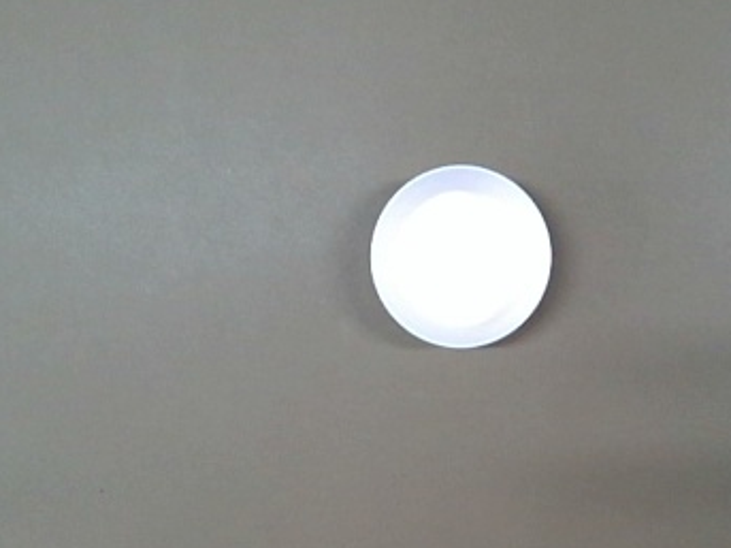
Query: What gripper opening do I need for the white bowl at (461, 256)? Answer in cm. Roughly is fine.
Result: 12cm
